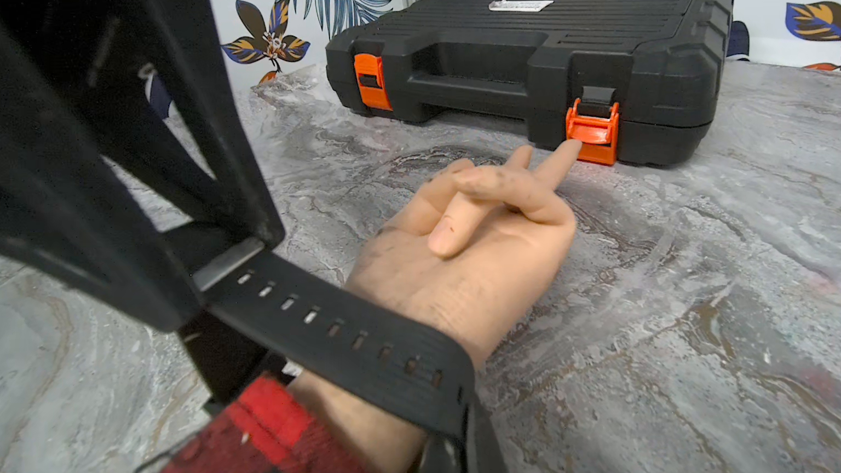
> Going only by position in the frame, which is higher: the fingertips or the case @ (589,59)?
The case @ (589,59) is higher in the frame.
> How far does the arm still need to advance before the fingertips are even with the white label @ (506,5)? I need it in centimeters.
Approximately 38.5 cm.
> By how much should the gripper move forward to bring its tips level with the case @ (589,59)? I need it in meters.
The case @ (589,59) is 0.224 m ahead.
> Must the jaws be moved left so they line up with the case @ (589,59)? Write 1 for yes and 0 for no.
0
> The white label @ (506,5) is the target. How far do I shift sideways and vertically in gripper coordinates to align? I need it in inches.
Move the gripper 1.5 in right and 4.0 in up.
